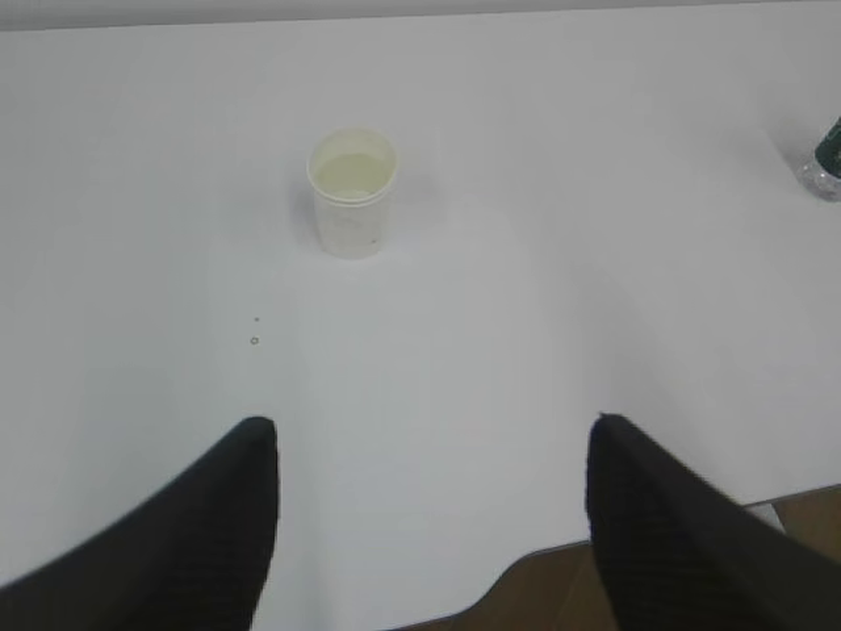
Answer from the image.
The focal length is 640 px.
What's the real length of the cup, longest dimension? Taking its longest dimension, the cup measures about 101 millimetres.
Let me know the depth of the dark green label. The dark green label lies at roughly 602 millimetres from the camera.
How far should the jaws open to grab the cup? The cup measures 52 millimetres across.
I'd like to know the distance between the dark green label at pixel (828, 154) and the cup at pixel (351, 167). Going straight from the dark green label at pixel (828, 154) to the cup at pixel (351, 167) covers 441 millimetres.
